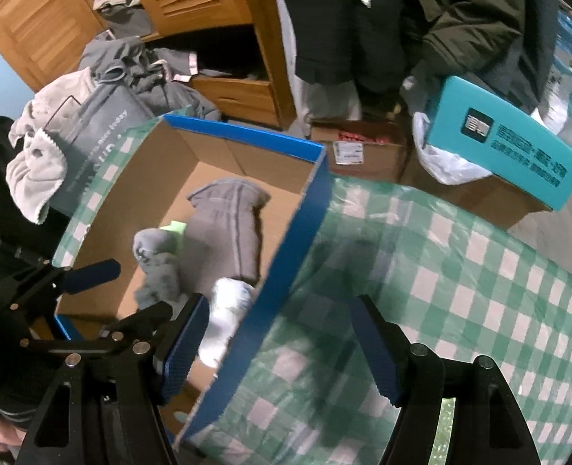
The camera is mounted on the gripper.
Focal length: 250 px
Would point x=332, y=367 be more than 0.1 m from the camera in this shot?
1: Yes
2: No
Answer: 1: Yes
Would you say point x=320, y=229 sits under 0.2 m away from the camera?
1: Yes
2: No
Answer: 2: No
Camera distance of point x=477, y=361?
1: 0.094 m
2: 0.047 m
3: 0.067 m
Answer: 3: 0.067 m
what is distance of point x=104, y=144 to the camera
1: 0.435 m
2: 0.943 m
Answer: 1: 0.435 m
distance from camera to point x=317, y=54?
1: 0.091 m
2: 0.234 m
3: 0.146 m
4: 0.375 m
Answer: 4: 0.375 m
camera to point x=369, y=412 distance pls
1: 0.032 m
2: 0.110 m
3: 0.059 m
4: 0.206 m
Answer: 4: 0.206 m
